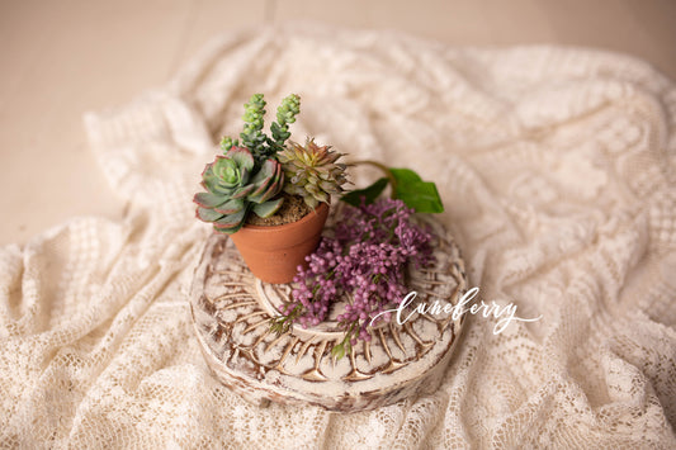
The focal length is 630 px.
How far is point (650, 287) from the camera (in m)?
0.641
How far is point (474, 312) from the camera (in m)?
0.573
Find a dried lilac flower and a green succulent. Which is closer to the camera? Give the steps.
Dried lilac flower: at (359, 270), depth ≈ 49.9 cm
Green succulent: at (239, 189), depth ≈ 45.3 cm
Depths: 45.3 < 49.9
Closer: green succulent
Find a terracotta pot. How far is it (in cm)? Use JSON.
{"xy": [280, 246], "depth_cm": 48.8}
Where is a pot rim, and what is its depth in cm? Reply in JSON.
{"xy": [286, 225], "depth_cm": 47.6}
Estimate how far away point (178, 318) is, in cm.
58.9
